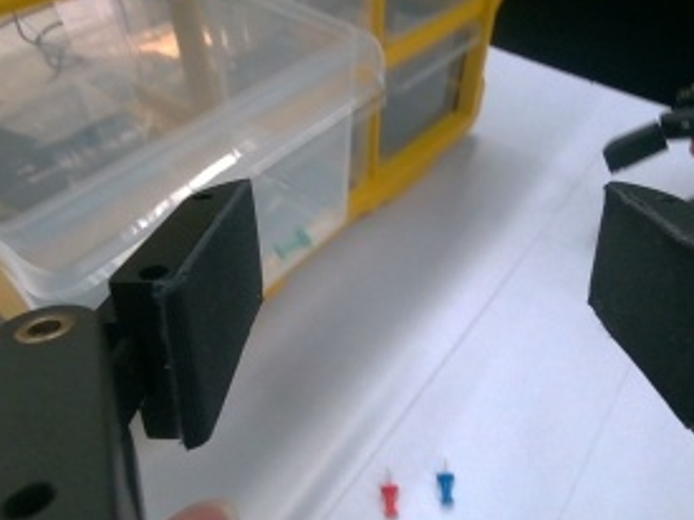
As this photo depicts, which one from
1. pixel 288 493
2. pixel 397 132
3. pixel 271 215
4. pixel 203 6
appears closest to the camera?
pixel 271 215

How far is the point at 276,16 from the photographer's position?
18.3 cm

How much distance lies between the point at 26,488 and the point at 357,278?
30.7 cm

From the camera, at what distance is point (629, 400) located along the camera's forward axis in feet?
0.977

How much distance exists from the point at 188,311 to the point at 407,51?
300 millimetres

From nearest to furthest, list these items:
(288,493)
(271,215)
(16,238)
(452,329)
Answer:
1. (16,238)
2. (271,215)
3. (288,493)
4. (452,329)

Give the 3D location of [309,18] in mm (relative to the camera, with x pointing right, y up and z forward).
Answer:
(-11, 75, 172)

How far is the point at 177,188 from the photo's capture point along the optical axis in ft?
0.425

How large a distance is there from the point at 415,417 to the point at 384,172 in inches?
7.11

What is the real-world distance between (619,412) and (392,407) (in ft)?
0.418

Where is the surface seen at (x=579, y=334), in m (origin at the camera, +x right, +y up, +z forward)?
(0.145, -0.046, 0.329)

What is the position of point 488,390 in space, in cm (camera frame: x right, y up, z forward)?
(8.0, -7.3, 30.2)

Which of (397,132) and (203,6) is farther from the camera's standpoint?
(397,132)

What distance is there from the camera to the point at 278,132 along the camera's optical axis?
0.485 ft

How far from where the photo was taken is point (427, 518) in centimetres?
25.4

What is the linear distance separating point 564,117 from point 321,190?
388 millimetres

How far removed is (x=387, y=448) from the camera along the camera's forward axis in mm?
278

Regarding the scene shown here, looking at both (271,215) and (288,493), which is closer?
(271,215)

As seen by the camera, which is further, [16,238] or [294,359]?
[294,359]

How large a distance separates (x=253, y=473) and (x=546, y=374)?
0.170 metres

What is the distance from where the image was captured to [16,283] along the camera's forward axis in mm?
115

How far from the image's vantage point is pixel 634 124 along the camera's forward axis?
49.3 centimetres

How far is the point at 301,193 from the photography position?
0.187 m
